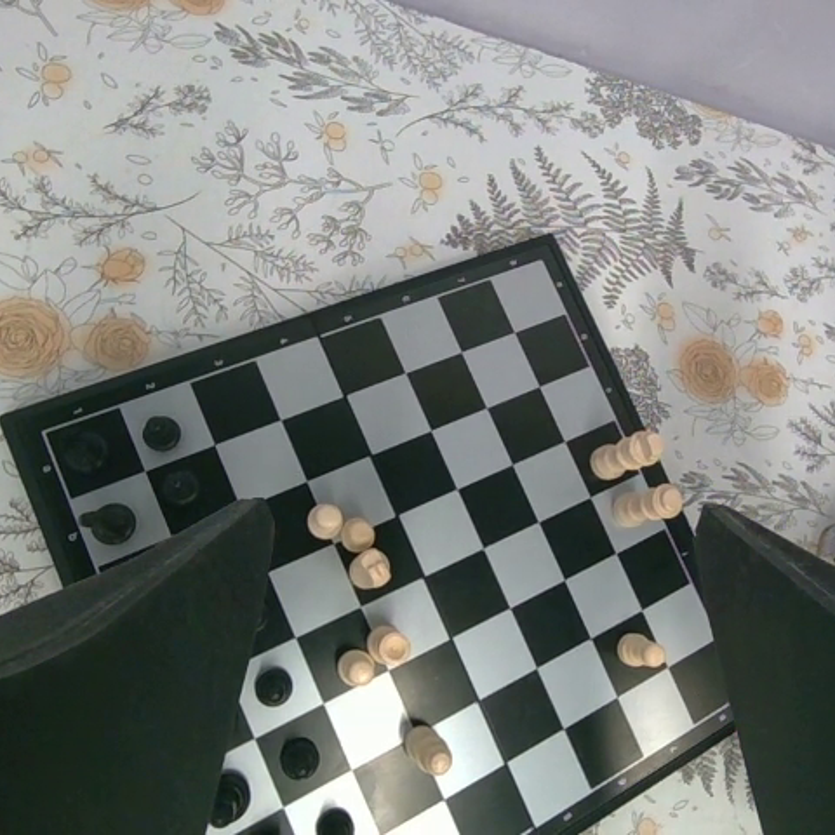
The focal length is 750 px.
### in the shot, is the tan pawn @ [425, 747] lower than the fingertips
Yes.

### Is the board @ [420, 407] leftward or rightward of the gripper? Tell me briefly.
Left.

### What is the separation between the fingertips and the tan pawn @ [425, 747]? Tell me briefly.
About 8.2 inches straight-line.

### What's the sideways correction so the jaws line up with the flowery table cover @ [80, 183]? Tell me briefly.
Something like 8.0 inches to the left.

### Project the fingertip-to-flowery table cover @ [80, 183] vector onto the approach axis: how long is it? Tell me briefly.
9.6 inches more.

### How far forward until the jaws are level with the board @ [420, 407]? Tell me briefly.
6.5 inches or so.

